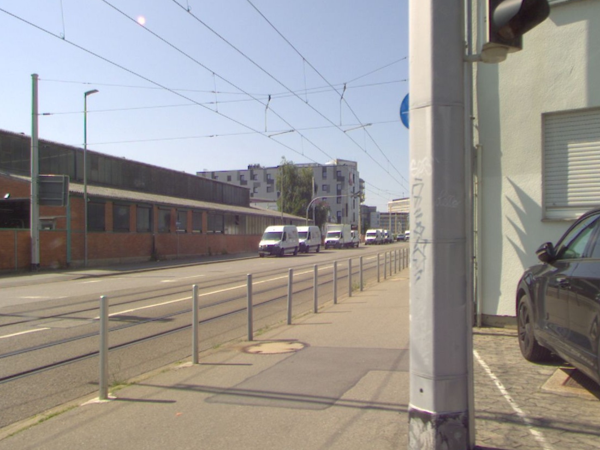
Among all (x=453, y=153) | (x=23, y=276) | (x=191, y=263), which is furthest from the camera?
(x=191, y=263)

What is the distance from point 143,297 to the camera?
13778 mm

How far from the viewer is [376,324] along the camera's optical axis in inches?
335

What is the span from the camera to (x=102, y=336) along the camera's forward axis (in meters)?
8.21

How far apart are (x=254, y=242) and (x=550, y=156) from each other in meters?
47.0

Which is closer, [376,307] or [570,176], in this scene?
[570,176]

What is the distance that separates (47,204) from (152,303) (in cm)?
1677

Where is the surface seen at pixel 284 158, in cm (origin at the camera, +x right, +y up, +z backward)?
(-226, 955, -7977)

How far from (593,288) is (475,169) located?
1.34 metres

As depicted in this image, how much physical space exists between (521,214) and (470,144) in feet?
15.5

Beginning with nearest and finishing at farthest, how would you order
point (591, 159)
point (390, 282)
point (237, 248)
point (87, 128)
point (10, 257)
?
1. point (591, 159)
2. point (390, 282)
3. point (10, 257)
4. point (87, 128)
5. point (237, 248)

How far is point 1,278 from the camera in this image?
22.0 metres

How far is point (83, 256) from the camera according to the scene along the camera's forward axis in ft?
97.0

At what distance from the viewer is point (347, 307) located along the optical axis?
10905mm

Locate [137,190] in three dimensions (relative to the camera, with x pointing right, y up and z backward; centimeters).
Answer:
(-1294, 262, -4269)

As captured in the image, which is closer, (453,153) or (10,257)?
(453,153)

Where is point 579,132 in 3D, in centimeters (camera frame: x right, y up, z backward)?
(367, 116, -707)

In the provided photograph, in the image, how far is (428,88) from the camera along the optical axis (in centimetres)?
312

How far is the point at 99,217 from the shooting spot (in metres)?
30.9

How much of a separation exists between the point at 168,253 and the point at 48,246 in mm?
11465

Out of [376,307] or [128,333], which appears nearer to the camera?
[128,333]

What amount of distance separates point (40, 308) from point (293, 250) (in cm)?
3618

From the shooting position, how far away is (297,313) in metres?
10.8
